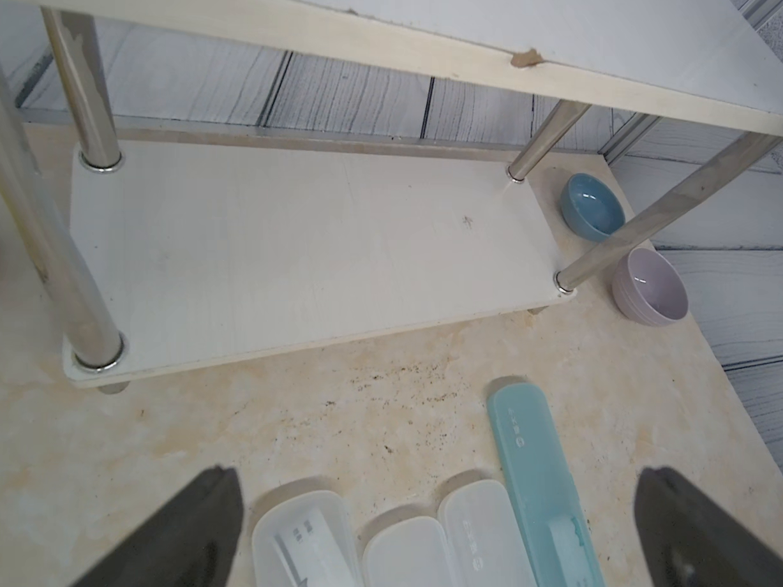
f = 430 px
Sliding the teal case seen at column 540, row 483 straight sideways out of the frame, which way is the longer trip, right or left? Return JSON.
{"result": "left"}
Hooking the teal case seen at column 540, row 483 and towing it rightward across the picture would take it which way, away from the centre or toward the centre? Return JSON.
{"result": "away from the centre"}
